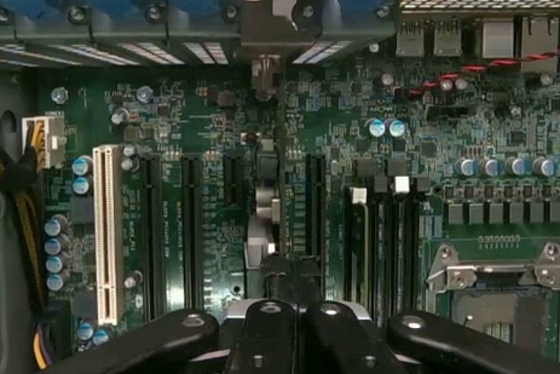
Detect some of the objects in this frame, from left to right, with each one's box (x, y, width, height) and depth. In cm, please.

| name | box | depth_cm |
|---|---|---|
| blue silver capacitor | [44, 214, 23, 23] | 22.9 |
| blue silver capacitor | [45, 255, 20, 19] | 22.9 |
| blue silver capacitor | [46, 271, 23, 21] | 23.0 |
| blue silver capacitor | [71, 155, 22, 22] | 22.8 |
| blue silver capacitor | [73, 177, 19, 19] | 22.8 |
| blue silver capacitor | [76, 322, 18, 19] | 23.2 |
| white PCI slot | [92, 145, 33, 181] | 22.3 |
| black RAM slot | [140, 156, 27, 165] | 23.4 |
| black RAM slot | [180, 155, 24, 154] | 22.9 |
| black RAM slot | [224, 154, 20, 53] | 23.0 |
| black RAM slot | [306, 154, 22, 140] | 23.2 |
| blue silver capacitor | [368, 119, 18, 19] | 22.9 |
| black RAM slot | [382, 197, 18, 120] | 23.7 |
| blue silver capacitor | [388, 120, 18, 18] | 23.0 |
| black RAM slot | [399, 192, 21, 119] | 23.2 |

